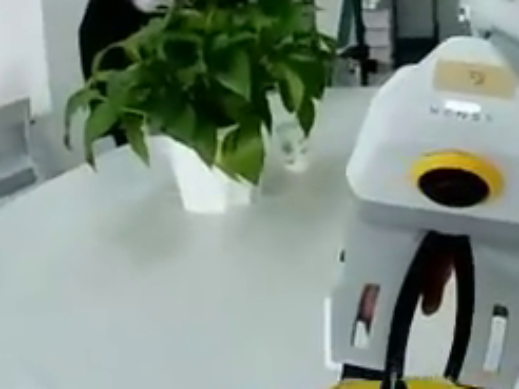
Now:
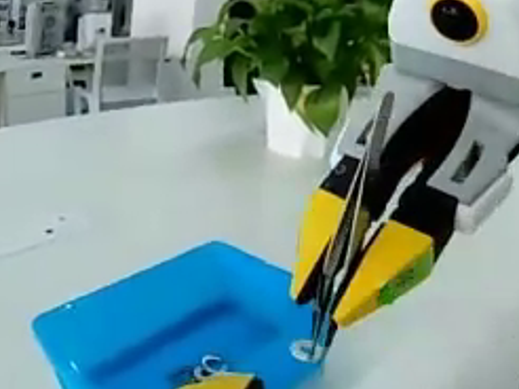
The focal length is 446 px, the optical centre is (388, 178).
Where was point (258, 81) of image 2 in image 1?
[159, 138]
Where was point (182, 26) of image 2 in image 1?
[39, 81]
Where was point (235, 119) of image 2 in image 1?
[137, 181]
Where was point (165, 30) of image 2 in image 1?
[24, 90]
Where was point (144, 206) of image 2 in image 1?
[93, 342]
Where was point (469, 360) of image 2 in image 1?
out of view
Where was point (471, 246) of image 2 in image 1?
hidden
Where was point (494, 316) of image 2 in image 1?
out of view
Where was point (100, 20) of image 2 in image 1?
out of view
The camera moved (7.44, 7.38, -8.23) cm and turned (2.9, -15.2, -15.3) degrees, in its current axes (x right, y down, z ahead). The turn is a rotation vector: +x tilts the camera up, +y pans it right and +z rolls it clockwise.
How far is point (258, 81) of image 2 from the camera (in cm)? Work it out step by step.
Same point in image 1: (159, 138)
Lens distortion: too large to triangulate
Depth by eye ≈ 73.3 cm
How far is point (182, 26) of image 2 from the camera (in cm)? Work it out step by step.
Same point in image 1: (39, 81)
Lens distortion: too large to triangulate
Depth by eye ≈ 292.2 cm
